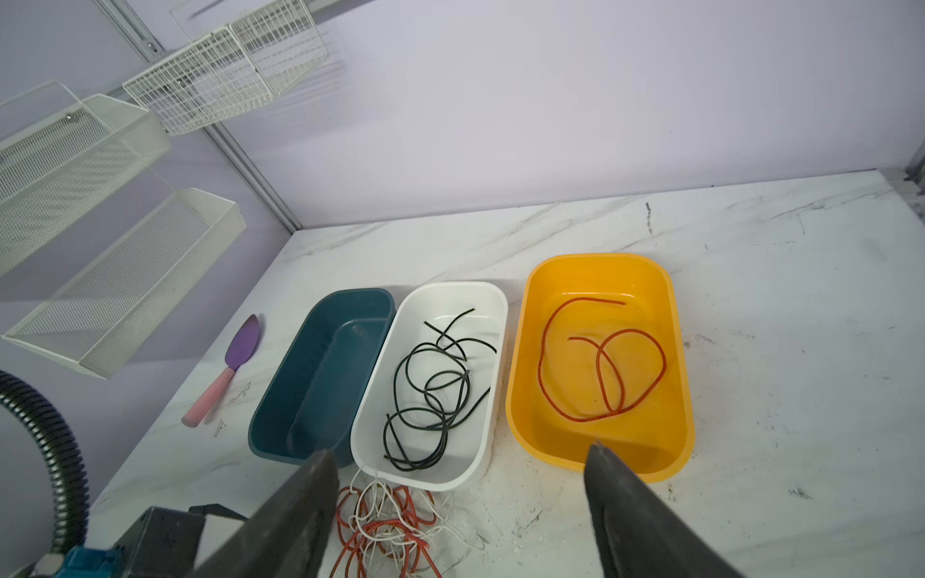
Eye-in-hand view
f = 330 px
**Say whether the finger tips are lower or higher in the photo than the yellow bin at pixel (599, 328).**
lower

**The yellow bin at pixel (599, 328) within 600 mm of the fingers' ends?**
yes

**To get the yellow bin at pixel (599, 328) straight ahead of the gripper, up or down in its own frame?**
down

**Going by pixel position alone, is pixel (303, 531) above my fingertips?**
no

